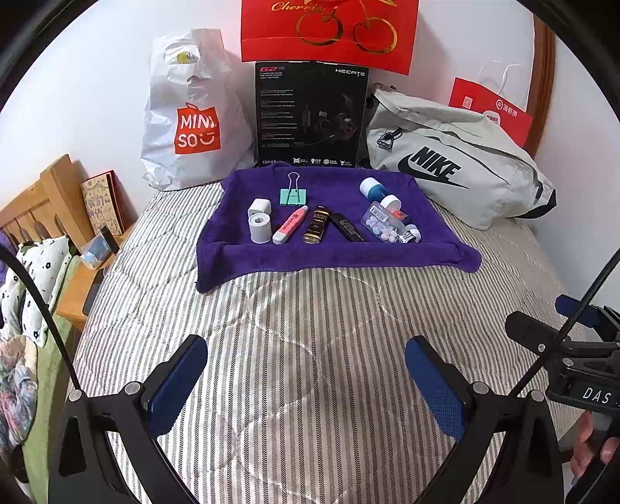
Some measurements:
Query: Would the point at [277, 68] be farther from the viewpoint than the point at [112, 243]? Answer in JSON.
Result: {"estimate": false}
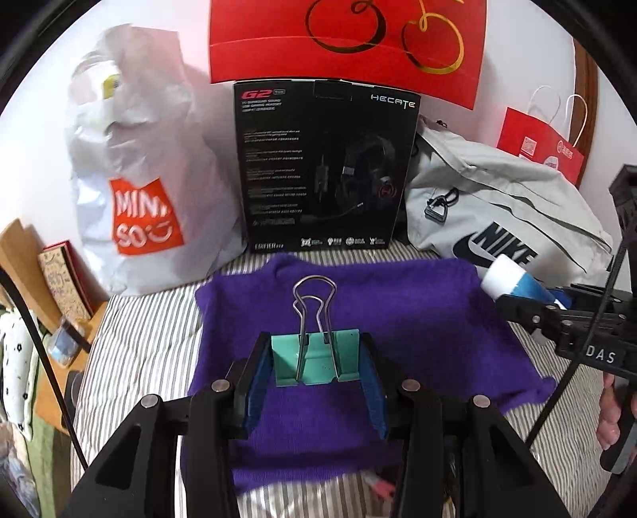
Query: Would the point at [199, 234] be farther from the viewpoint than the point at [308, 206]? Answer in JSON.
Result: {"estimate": false}
